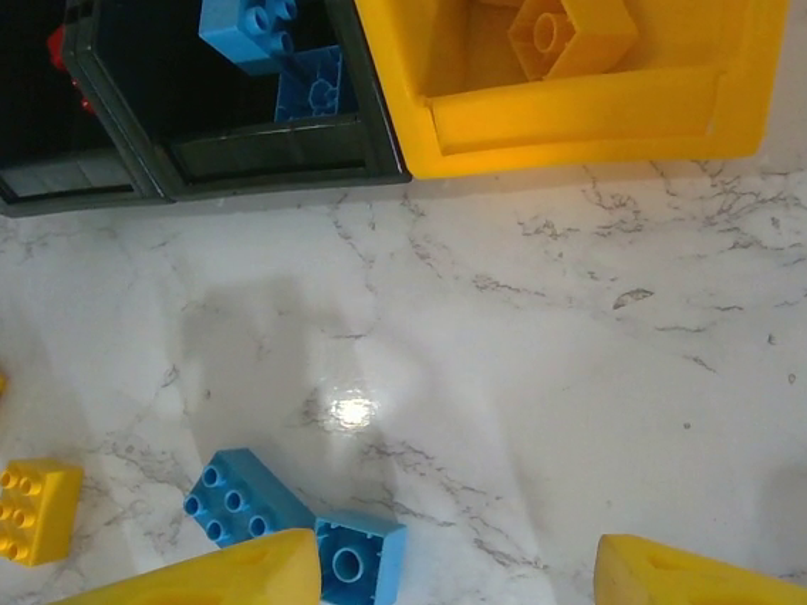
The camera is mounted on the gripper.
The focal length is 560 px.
Q: For the blue brick seen at (237, 500) and the yellow container seen at (635, 56), which is closer to the gripper's fingertips?
a. the yellow container
b. the blue brick
A: b.
Q: Determine which of the small blue lego seen at (247, 29) and the yellow lego seen at (39, 500) is farther from the gripper's fingertips and name it.
a. the yellow lego
b. the small blue lego
A: a.
